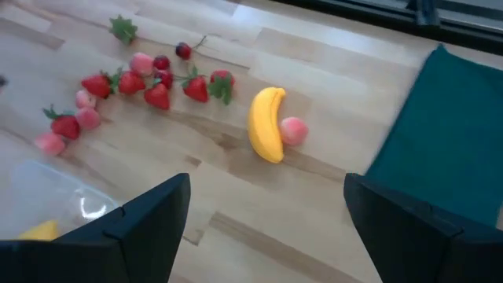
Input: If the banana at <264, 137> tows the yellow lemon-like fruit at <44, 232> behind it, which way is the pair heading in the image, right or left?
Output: right
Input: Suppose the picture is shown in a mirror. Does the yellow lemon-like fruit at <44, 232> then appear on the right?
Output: yes
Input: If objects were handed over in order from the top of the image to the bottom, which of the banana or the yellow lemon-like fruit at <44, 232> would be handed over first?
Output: the banana
